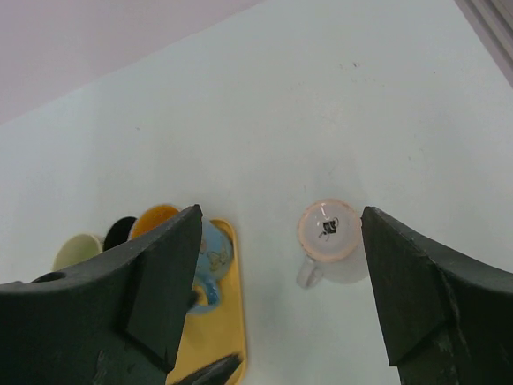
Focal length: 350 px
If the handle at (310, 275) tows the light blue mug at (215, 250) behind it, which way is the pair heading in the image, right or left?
right

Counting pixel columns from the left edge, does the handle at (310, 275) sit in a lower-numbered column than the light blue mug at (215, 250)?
no

